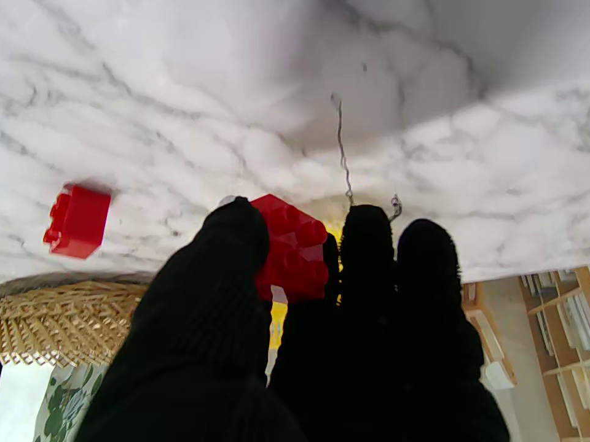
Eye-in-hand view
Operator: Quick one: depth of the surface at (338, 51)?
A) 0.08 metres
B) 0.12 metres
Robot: B
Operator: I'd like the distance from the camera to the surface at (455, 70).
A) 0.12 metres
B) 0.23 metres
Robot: A
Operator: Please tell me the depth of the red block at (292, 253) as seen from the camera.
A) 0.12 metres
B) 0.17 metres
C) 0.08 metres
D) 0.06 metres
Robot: A
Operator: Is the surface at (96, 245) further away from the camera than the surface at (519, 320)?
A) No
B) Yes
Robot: A
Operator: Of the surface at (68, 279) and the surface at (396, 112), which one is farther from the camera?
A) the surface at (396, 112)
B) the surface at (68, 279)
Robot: B
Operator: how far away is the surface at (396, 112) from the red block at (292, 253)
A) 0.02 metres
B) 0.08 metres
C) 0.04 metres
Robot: B
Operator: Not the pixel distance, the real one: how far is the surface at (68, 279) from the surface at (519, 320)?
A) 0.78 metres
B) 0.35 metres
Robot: A
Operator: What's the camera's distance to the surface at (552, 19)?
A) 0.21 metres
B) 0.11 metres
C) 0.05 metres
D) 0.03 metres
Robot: B
